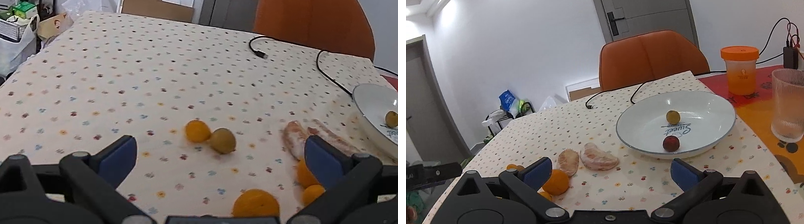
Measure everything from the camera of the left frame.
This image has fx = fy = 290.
For a 0.05 m opening, is the orange fruit at (x=197, y=130) narrow enough? (yes/no)
Answer: yes
Work out how far the orange fruit at (x=197, y=130) is from the yellow-green fruit at (x=223, y=140).
Answer: 0.030 m
How far away from the viewer does the orange fruit at (x=197, y=130) sit?
Answer: 0.298 m
